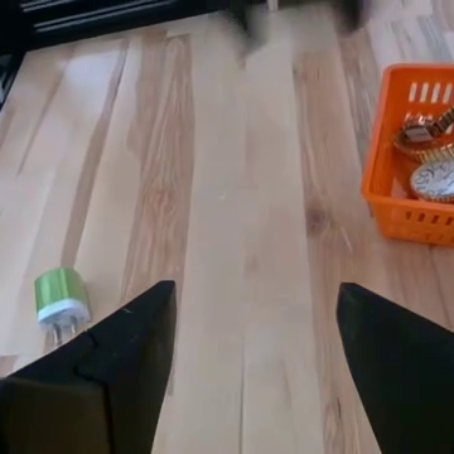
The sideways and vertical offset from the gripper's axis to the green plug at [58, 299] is 11.6cm to the left and 8.2cm down.
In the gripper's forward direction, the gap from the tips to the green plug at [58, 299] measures 13.8cm.
